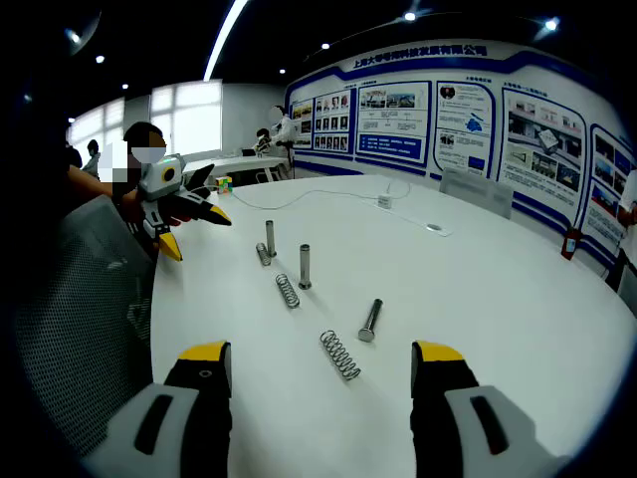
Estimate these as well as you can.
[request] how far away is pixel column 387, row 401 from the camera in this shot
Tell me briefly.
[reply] Along the camera's viewing axis, pixel column 387, row 401 is 13 centimetres out.
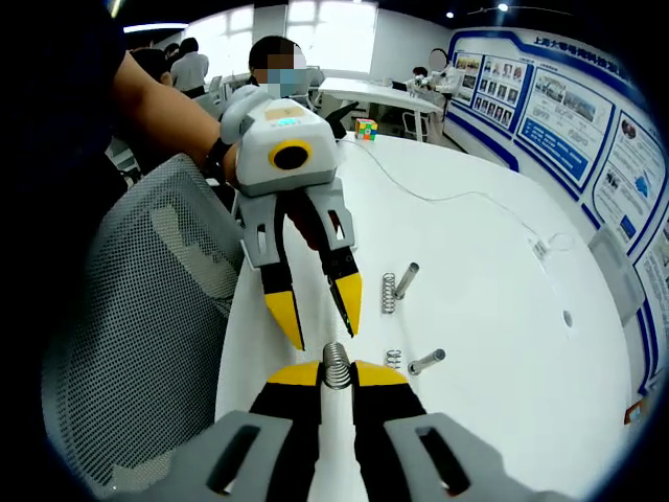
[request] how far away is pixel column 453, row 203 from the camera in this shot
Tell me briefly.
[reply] Along the camera's viewing axis, pixel column 453, row 203 is 42 centimetres out.
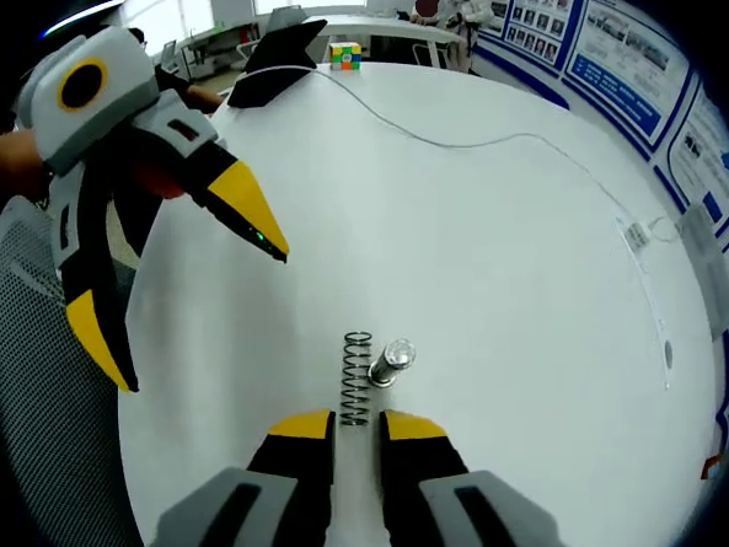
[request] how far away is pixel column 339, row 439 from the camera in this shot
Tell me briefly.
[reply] Along the camera's viewing axis, pixel column 339, row 439 is 12 centimetres out.
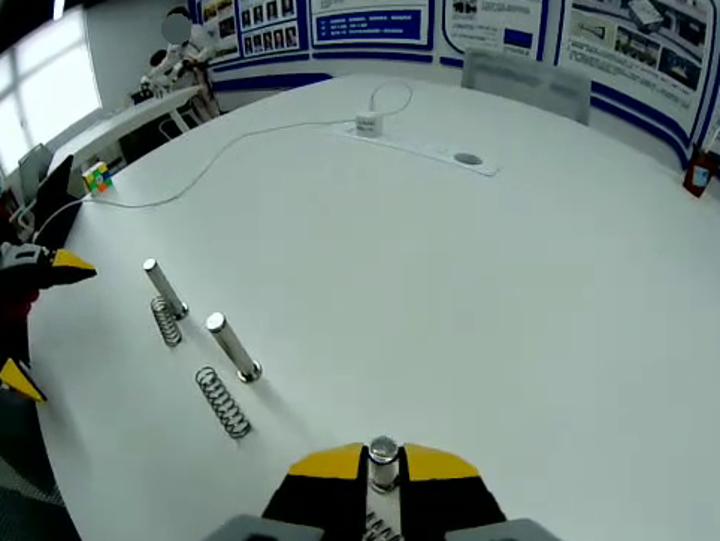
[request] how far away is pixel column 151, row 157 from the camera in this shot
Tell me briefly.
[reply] Along the camera's viewing axis, pixel column 151, row 157 is 57 centimetres out.
